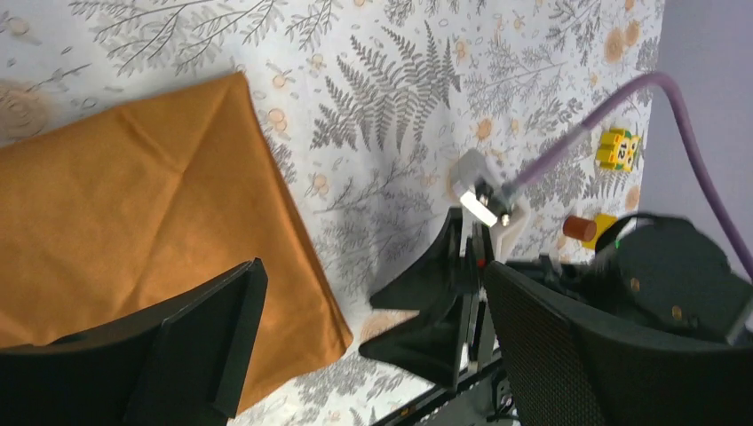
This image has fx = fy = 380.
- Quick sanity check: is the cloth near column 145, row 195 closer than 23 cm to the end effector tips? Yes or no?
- Yes.
